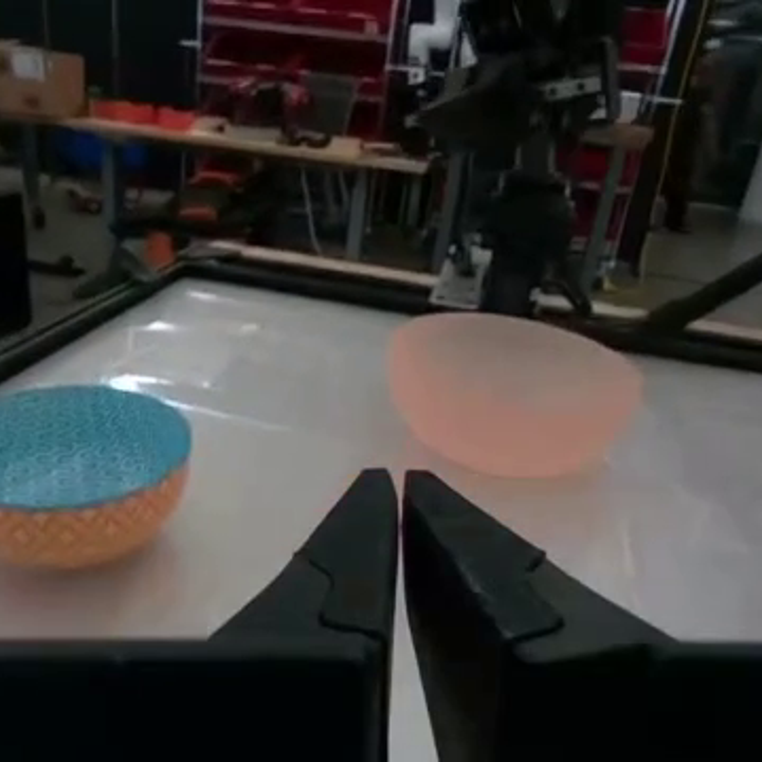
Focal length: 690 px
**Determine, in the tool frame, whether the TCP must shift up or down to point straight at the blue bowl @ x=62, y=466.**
down

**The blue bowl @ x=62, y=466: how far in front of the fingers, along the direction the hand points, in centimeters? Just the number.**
25.3

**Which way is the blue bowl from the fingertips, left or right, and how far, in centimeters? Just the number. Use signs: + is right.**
-17.3

